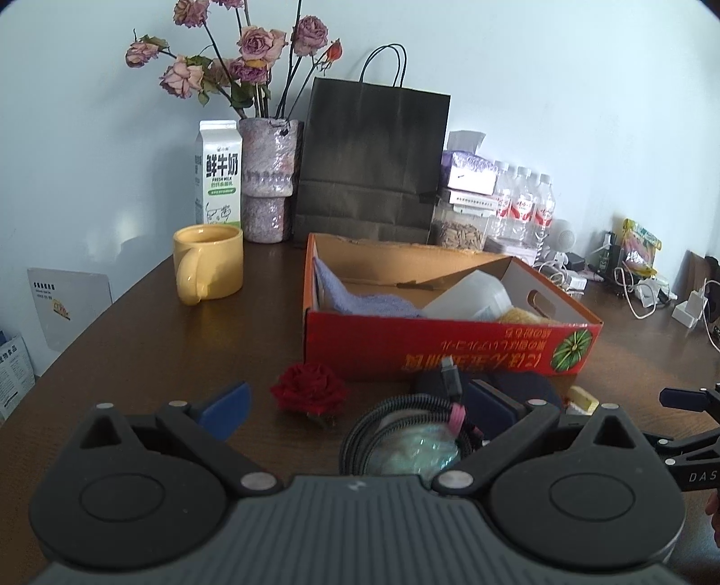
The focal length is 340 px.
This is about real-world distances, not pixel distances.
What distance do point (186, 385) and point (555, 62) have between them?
3.099ft

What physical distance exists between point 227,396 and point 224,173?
1.666ft

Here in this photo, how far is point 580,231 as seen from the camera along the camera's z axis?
74.5cm

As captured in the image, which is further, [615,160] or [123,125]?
[615,160]

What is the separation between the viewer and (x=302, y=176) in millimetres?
577

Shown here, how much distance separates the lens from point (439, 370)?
27.9 cm

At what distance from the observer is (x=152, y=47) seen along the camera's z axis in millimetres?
381

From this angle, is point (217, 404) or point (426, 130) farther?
point (426, 130)

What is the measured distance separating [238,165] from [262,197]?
8.1cm

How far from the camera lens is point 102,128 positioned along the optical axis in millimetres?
576

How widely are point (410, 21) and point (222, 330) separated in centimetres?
69.9

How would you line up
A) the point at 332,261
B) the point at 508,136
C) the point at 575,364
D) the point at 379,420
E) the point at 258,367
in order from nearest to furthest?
1. the point at 379,420
2. the point at 258,367
3. the point at 575,364
4. the point at 332,261
5. the point at 508,136

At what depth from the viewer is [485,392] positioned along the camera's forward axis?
120mm

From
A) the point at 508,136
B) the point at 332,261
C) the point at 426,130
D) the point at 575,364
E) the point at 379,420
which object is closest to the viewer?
the point at 379,420

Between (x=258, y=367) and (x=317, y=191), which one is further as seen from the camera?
(x=317, y=191)

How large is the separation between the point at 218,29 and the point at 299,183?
1.416 feet

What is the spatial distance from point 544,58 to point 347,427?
86.3 centimetres

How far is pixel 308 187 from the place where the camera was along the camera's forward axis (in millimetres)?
588

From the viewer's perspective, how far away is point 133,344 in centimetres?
29.5

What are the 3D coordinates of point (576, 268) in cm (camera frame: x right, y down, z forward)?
(55.6, -8.1, 72.4)

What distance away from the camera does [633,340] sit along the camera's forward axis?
1.444 feet

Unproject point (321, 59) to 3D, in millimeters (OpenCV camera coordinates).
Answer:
(-53, -353, 399)

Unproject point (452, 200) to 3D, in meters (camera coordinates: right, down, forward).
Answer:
(0.165, -0.176, 0.554)
